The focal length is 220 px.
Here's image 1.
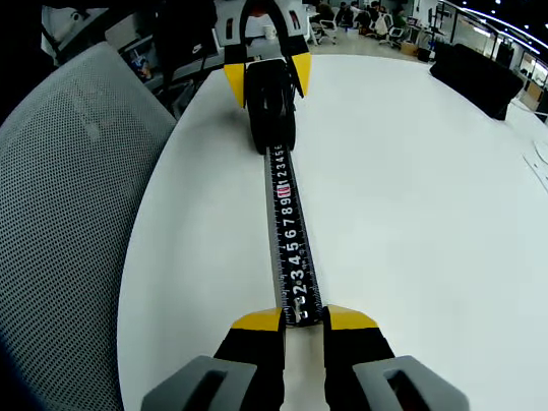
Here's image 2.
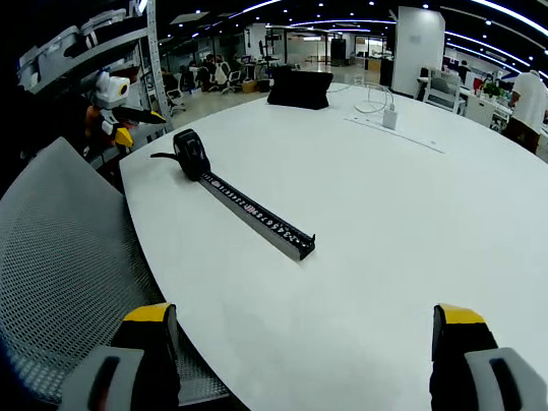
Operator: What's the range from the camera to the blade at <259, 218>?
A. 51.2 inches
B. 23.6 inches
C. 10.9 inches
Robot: C.
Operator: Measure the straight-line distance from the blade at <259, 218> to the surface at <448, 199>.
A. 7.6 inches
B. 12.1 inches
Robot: B.
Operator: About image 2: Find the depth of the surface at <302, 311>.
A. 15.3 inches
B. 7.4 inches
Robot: B.
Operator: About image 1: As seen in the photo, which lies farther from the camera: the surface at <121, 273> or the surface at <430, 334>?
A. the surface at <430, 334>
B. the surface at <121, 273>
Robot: B.
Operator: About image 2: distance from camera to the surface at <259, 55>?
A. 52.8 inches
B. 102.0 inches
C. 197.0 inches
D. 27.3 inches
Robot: C.
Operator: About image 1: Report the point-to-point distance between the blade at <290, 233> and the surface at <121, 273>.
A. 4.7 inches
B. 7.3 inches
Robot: B.
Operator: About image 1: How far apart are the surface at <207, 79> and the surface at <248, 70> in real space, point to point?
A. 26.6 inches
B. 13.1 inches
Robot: B.
